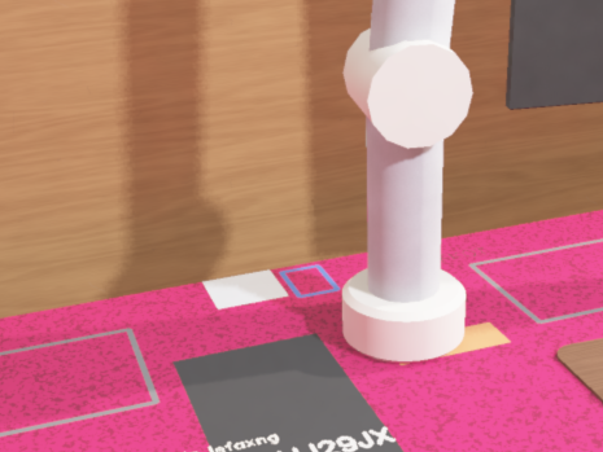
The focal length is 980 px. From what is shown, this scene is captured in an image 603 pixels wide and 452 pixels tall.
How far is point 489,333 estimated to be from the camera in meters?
0.622

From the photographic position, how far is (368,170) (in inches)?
22.55

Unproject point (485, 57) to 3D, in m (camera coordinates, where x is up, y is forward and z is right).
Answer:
(0.140, 0.827, 0.153)

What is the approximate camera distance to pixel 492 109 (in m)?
0.847

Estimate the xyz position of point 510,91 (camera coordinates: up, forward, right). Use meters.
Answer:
(0.085, 0.623, 0.131)

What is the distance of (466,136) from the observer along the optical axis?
0.849m

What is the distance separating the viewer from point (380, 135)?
554 mm

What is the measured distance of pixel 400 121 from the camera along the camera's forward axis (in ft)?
1.750

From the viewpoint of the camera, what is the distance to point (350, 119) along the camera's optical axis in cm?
80.7

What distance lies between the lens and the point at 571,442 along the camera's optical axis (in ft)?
1.691

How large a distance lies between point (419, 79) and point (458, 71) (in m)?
0.021

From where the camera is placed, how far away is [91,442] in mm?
528

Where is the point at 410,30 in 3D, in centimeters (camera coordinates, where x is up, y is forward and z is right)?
(10.4, 52.5, 5.8)
